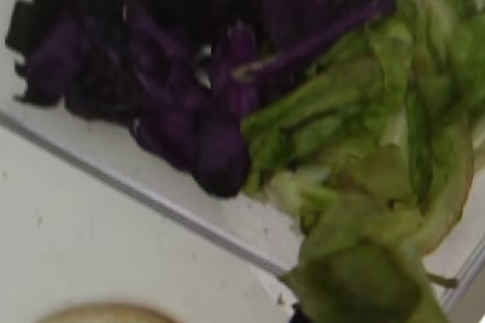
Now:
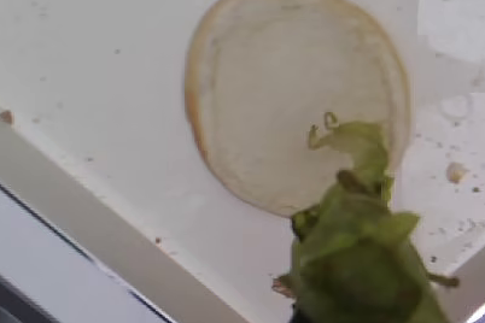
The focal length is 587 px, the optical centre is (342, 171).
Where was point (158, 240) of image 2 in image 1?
out of view
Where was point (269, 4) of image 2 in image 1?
out of view
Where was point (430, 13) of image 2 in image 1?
[209, 300]
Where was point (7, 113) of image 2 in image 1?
out of view
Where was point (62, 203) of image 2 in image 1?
out of view
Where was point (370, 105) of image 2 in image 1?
out of view
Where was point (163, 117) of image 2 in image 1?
out of view
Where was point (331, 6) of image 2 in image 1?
out of view
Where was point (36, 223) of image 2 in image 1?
out of view
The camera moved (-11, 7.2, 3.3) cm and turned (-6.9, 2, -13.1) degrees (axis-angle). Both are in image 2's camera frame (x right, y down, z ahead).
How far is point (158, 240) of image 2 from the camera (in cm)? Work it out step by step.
Match in image 1: out of view, so can't triangulate
Depth by eye ≈ 27.1 cm
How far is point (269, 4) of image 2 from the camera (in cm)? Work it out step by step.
Match in image 1: out of view, so can't triangulate
Depth by eye ≈ 22.1 cm
